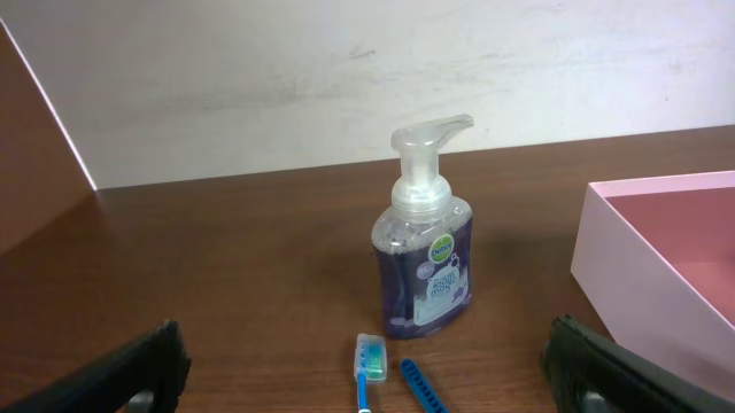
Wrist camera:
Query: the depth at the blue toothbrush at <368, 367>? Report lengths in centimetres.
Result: 27
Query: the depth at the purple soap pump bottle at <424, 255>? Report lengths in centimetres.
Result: 26
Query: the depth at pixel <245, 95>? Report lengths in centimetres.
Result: 59
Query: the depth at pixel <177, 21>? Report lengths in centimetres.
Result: 54
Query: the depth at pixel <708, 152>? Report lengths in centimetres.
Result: 51
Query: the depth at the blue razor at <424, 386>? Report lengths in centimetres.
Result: 26
